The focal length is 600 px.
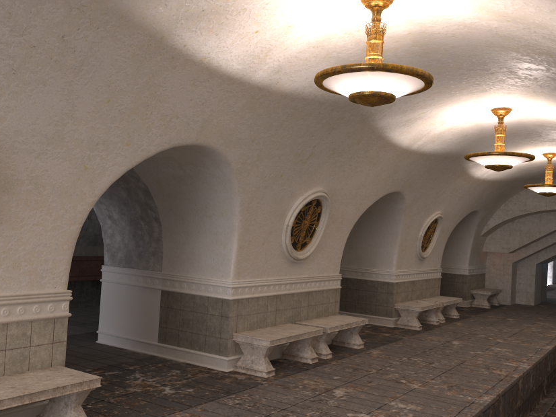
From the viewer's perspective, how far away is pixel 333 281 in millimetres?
10649

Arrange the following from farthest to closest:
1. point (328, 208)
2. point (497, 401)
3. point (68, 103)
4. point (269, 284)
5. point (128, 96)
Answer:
point (328, 208) → point (269, 284) → point (497, 401) → point (128, 96) → point (68, 103)

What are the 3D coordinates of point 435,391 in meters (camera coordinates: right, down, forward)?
(2.02, 2.35, 7.73)

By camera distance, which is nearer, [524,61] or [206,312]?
[524,61]

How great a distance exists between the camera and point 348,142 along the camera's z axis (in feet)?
29.1

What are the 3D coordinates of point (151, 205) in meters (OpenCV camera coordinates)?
(-1.86, -0.04, 8.71)

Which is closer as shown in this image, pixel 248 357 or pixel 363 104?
pixel 363 104

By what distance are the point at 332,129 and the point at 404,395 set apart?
359cm

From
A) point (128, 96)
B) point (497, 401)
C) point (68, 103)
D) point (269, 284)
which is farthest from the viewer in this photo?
point (269, 284)

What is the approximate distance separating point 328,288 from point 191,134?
4946 millimetres

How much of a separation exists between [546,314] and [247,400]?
1359 cm

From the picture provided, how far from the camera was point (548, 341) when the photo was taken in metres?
12.5

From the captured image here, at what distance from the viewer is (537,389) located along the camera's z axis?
1129 cm

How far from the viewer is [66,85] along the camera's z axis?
4925 mm

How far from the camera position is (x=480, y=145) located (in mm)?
11775

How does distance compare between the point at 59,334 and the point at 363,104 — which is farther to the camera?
the point at 59,334

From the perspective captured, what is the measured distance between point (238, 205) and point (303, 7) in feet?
10.3

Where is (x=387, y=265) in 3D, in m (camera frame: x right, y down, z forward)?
(2.41, 1.26, 13.26)

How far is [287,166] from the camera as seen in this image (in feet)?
27.0

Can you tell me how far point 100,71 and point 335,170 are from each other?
4925 mm

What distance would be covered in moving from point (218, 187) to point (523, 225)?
13.9 metres

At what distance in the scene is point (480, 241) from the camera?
18.9m

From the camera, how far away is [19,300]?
533 centimetres
